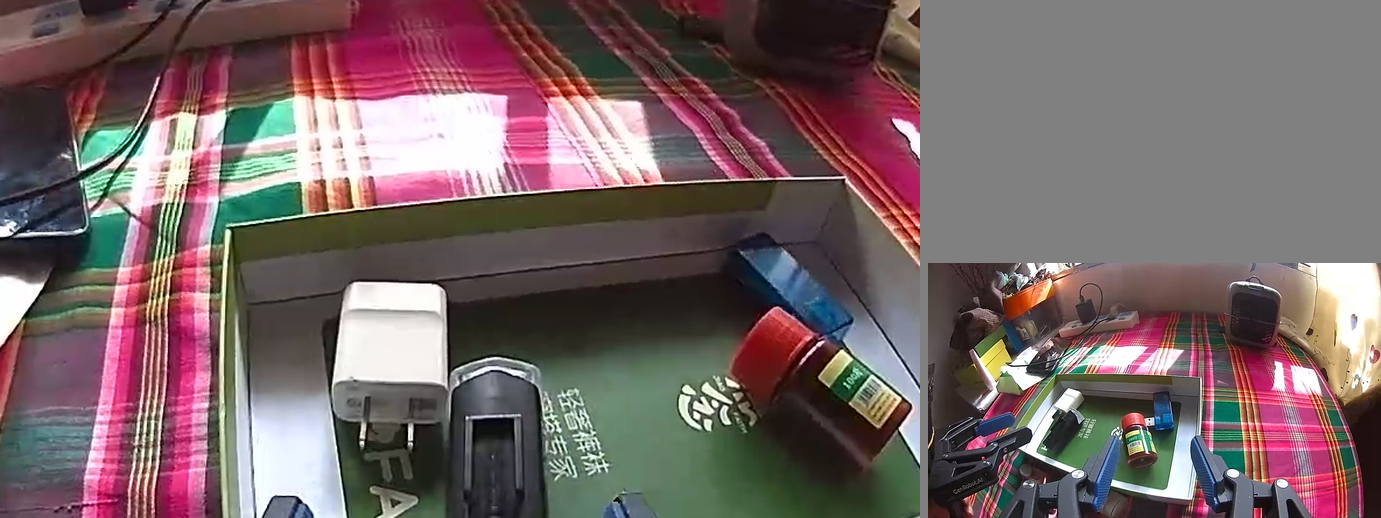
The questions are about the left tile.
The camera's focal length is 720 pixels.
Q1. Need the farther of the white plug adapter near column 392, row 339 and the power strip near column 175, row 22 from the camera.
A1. The power strip sits farther back.

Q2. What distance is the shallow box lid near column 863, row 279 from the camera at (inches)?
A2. Somewhere near 10.2in.

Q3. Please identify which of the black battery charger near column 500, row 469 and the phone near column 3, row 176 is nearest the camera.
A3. It looks like the black battery charger is nearer.

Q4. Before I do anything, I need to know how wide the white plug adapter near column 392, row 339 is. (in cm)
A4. Something like 3.3cm.

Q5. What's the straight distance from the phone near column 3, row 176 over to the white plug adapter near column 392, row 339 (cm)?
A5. Roughly 19.9cm.

